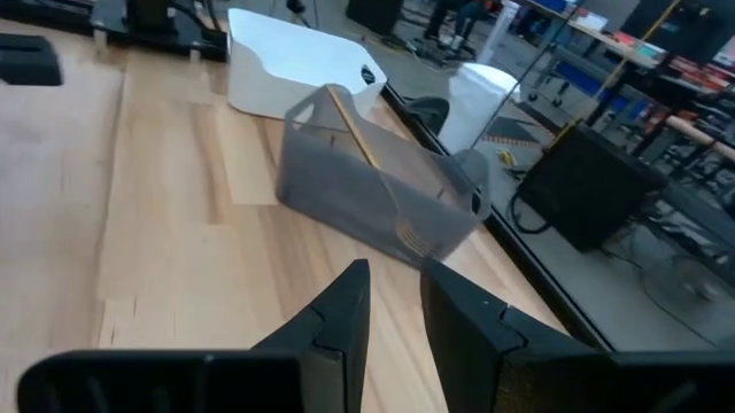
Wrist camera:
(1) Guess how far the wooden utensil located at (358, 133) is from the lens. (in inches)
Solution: Roughly 15.1 in
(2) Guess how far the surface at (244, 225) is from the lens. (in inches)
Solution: Roughly 12.5 in
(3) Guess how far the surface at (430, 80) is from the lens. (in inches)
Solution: Roughly 136.0 in
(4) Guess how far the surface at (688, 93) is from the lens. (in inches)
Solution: Roughly 88.5 in
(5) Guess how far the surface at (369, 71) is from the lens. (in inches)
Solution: Roughly 21.4 in
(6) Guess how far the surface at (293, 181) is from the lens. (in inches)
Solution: Roughly 13.3 in
